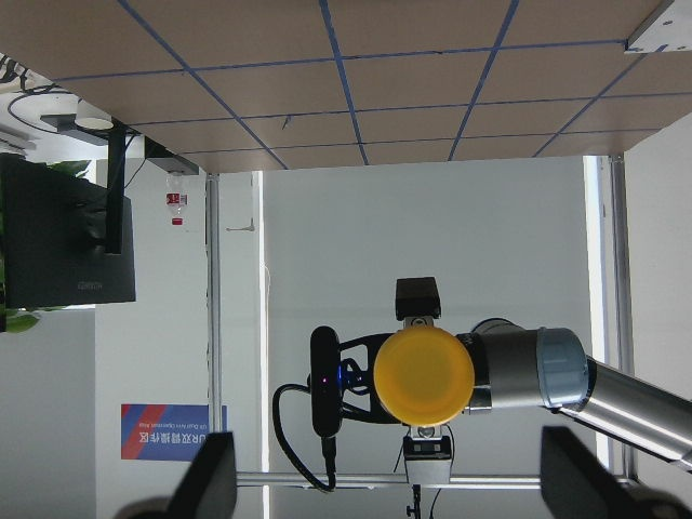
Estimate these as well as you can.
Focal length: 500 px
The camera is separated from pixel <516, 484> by 54 inches.
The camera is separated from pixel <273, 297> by 104 inches.
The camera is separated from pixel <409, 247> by 100 inches.
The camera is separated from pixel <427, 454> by 14 inches.
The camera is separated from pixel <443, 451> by 14 inches.
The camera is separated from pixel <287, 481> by 57 inches.
